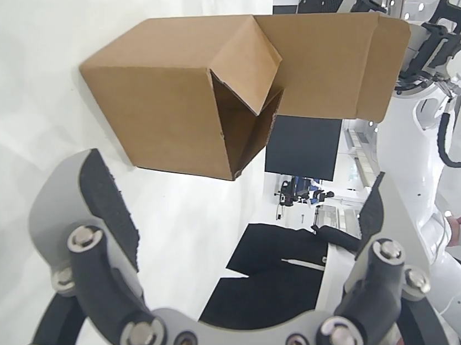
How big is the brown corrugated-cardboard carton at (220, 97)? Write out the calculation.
Physical size ≈ 19.3 cm
Edges: (97, 101), (391, 93)
Size in the image = √((391 − 97)² + (101 − 93)²) = 294 px
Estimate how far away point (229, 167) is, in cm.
17.0
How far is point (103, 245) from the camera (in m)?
0.073
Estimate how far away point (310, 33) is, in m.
0.166
